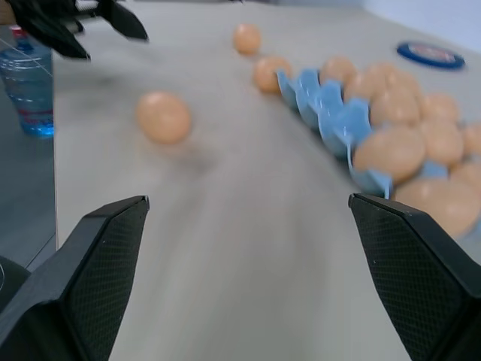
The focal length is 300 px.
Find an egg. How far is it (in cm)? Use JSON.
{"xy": [162, 113], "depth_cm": 24.0}
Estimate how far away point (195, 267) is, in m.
0.171
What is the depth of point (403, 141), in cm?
21.0
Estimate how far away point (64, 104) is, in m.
0.293
